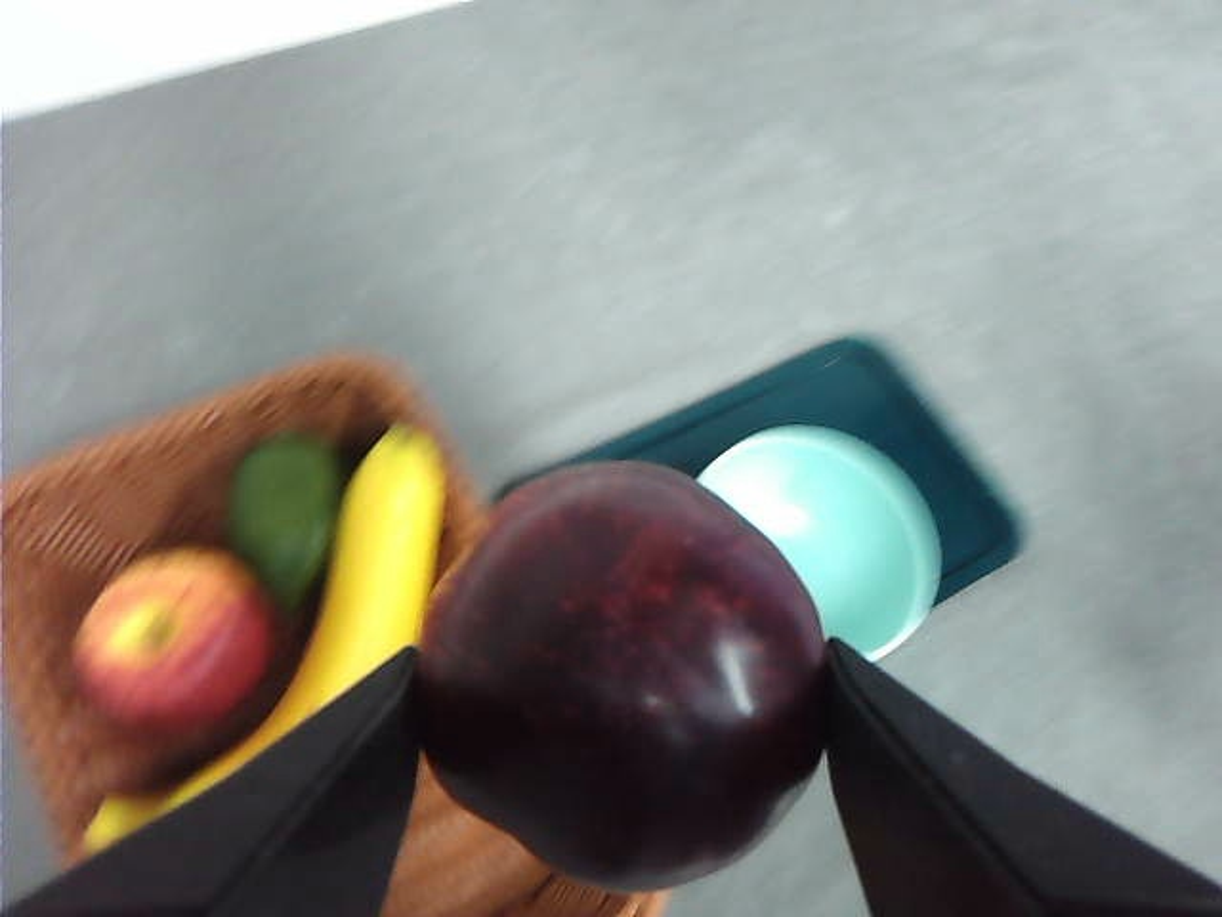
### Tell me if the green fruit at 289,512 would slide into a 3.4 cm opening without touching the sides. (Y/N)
N

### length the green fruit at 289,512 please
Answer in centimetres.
7 cm

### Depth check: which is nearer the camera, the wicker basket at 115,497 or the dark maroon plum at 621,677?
The dark maroon plum

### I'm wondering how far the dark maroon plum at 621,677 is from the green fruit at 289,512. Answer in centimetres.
32 cm

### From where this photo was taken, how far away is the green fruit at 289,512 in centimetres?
38 cm

